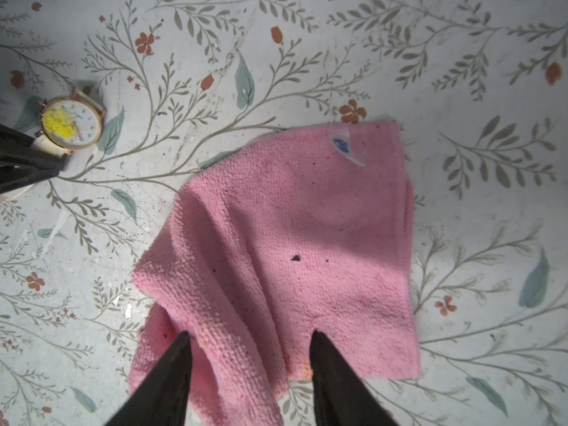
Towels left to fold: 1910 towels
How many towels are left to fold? 1910 towels
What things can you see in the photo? A folded cloth, a watch with a yellow patch on it, and dark gripper fingers on a surface with a leaf and flower pattern.
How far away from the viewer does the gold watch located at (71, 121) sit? Estimated at 14 centimeters.
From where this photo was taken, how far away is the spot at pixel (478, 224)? 16 centimeters from the camera.
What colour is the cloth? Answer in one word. Pink
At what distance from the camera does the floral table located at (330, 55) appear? Its depth is about 15 centimeters.
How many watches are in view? There is one watch in view.
